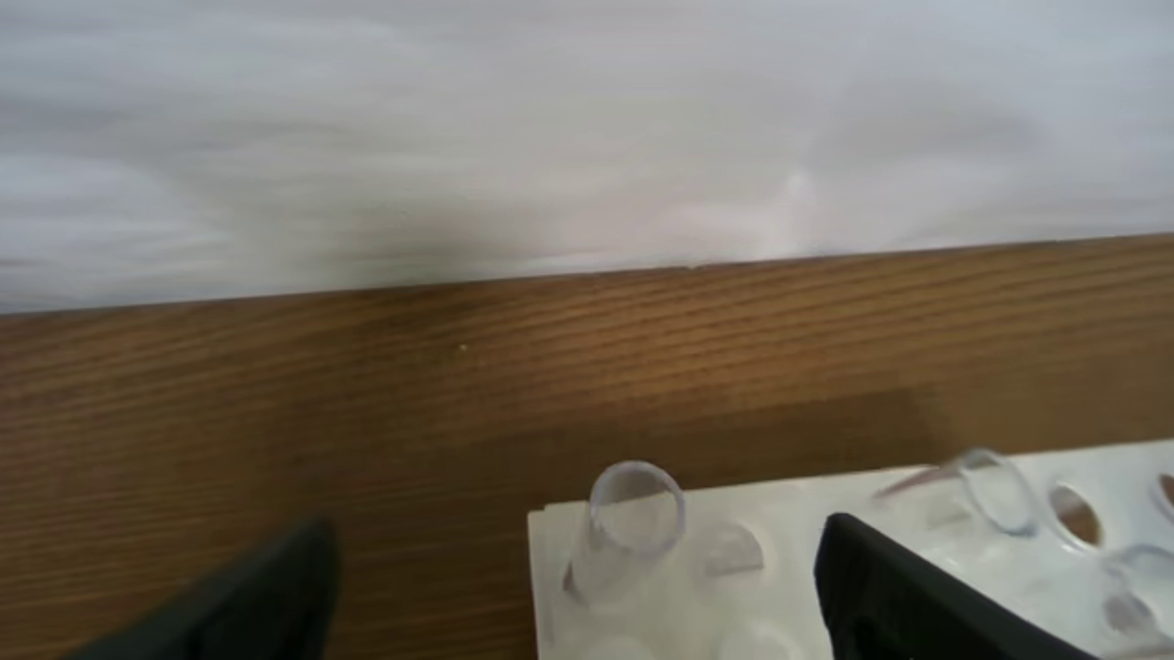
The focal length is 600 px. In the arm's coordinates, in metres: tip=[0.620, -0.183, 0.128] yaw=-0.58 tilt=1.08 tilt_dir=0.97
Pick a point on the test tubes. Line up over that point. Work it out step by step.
Test tubes: pixel (620, 528)
Spot straight below the gripper: (567, 603)
Error right in the image ≈ 0.011 m
Error up in the image ≈ 0.018 m
Image right, in the arm's axes = (cos(yaw), sin(yaw)) = (cos(-0.58), sin(-0.58)) = (0.836, -0.548)
Image up, in the arm's axes = (-sin(yaw), cos(yaw)) = (0.548, 0.836)
Move = error right × image right + error up × image up = 0.011 × (0.836, -0.548) + 0.018 × (0.548, 0.836) = (0.019, 0.009) m
Goal = tip + move = (0.620, -0.183) + (0.019, 0.009) = (0.639, -0.174) m
Length of the move = √(0.019² + 0.009²) = 0.021 m
Already lined up (within 0.02 m)? 0.021 ≥ 0.02, so no
